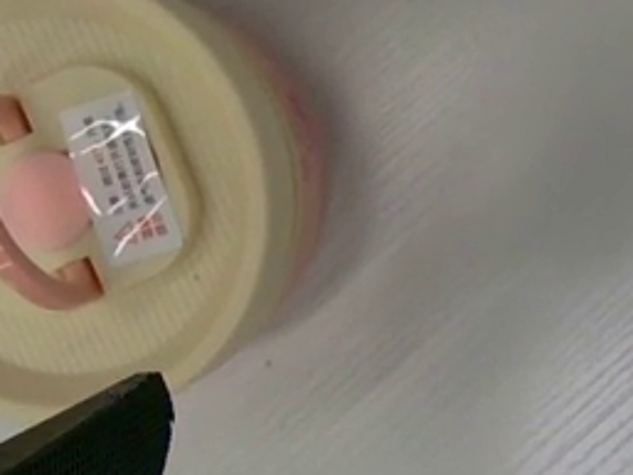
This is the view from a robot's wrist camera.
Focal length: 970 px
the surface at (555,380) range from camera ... 11.6 inches
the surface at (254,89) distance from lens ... 9.7 inches
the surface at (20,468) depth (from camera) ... 4.2 inches
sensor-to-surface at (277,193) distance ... 9.6 inches
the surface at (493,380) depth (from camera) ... 11.7 inches
